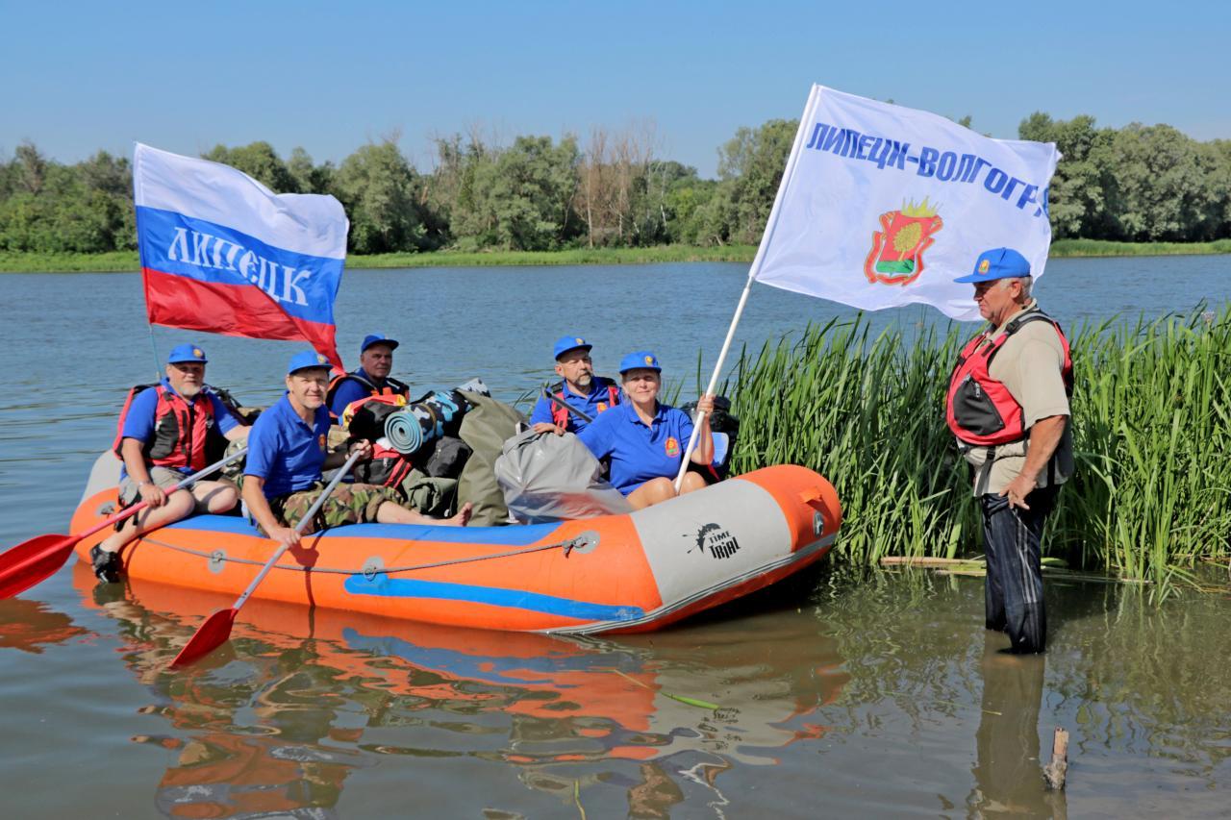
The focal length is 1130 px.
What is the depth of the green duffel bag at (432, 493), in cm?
643.4
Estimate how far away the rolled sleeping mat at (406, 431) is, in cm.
645.3
